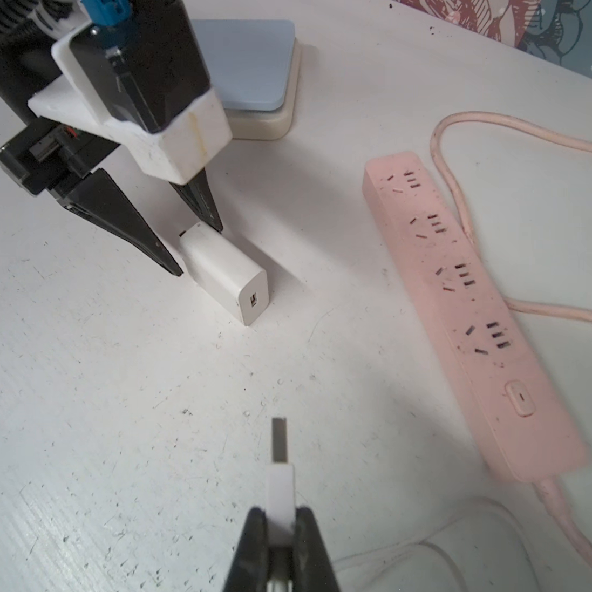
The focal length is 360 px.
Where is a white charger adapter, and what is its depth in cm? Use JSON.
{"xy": [232, 280], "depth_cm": 23.4}
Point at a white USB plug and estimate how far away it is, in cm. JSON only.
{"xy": [281, 465], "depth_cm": 9.8}
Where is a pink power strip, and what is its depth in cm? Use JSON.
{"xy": [475, 317], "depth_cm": 22.6}
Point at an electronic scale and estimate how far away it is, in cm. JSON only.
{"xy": [250, 66], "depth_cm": 34.1}
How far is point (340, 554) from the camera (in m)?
0.199
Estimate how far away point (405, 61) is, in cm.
38.8
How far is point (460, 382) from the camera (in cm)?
21.9
